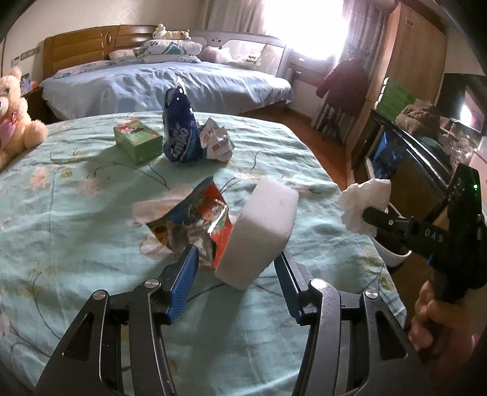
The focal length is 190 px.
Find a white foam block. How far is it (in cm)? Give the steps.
Position in the image: (261, 231)
Endpoints: (234, 223), (283, 248)
Span in pixels = sqrt((283 - 234)^2 + (248 - 223)^2) = 55 px
True span ≈ 2.9 cm
Depth = focal length * true span / span in pixels = 190 * 2.9 / 55 = 10.0 cm
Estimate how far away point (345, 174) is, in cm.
147.2
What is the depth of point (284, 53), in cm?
145.3
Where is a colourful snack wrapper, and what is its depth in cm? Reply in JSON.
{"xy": [198, 220], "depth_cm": 14.4}
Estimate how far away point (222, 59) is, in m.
1.82
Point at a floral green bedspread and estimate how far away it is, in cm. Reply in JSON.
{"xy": [237, 329], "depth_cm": 11.8}
